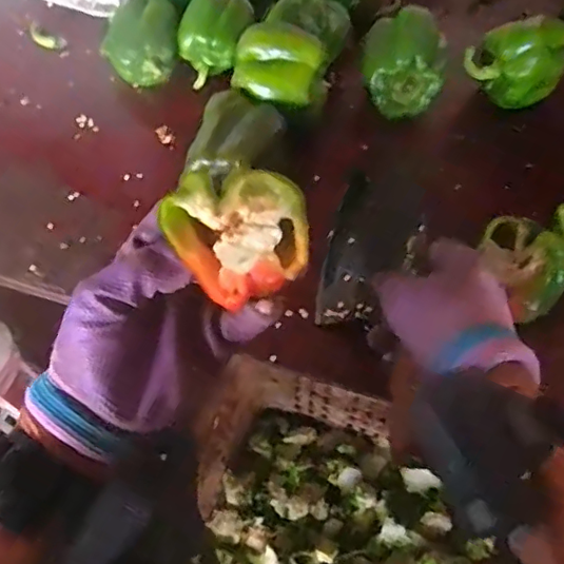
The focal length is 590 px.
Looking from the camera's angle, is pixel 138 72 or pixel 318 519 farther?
pixel 318 519

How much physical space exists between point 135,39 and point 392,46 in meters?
0.219

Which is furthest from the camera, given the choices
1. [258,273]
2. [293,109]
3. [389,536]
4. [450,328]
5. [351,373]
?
[389,536]

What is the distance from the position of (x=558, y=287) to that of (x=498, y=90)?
0.739 feet

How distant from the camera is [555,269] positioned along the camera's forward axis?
1.229ft

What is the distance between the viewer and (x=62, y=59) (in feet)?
1.848

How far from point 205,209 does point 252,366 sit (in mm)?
370

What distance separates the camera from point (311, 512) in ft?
2.214

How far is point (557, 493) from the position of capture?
25.3 cm

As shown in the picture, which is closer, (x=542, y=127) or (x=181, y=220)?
(x=181, y=220)

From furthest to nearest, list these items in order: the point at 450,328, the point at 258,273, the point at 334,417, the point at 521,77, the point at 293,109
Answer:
1. the point at 334,417
2. the point at 521,77
3. the point at 293,109
4. the point at 450,328
5. the point at 258,273

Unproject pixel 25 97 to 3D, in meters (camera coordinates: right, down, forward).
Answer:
(-0.226, -0.163, 0.528)

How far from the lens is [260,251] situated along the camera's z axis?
263mm

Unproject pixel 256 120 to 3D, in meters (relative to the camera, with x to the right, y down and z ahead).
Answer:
(-0.019, -0.118, 0.437)

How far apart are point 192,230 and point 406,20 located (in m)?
0.334

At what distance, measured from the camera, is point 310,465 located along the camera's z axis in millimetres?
709

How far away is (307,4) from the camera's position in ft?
1.678

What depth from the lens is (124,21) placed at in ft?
1.716

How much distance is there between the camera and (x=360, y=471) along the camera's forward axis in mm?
686

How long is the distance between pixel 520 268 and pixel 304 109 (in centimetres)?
19.3

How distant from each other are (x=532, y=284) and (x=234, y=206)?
21.9 centimetres

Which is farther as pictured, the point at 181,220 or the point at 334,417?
the point at 334,417

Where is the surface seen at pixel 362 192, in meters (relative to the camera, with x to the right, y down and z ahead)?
(0.068, -0.076, 0.504)
